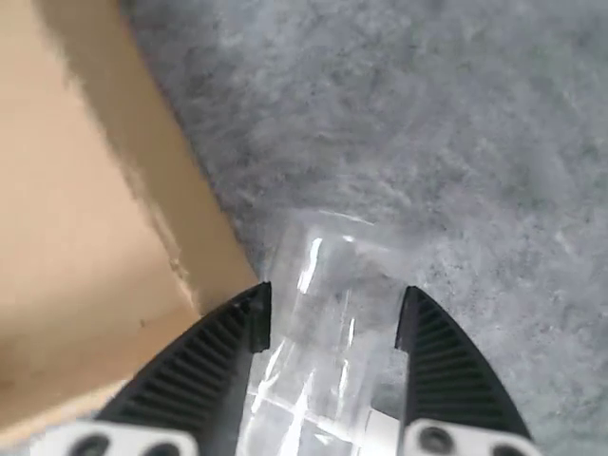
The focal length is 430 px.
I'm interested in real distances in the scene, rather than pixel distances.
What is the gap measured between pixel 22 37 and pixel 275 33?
8.9cm

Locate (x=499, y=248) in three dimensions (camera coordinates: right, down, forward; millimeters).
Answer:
(60, 6, 138)

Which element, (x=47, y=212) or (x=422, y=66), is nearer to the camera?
(x=422, y=66)

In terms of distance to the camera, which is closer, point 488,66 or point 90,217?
point 488,66

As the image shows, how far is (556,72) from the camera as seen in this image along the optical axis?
124 millimetres

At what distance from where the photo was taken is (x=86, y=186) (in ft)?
0.505

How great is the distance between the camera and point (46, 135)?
0.152m

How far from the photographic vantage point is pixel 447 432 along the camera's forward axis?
0.076 m

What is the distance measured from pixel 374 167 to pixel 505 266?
0.174ft

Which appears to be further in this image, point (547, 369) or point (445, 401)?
point (547, 369)

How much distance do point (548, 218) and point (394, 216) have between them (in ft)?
0.153

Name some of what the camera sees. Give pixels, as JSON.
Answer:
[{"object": "clear bottle", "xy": [323, 261]}]

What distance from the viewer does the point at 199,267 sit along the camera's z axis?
0.127 meters

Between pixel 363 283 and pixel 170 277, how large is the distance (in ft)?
0.229

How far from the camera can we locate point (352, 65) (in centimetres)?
13.3

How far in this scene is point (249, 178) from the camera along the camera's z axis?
0.146 meters

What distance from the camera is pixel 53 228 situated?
0.160m

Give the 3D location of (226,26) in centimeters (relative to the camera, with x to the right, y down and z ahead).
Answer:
(-2.7, -6.4, 13.6)
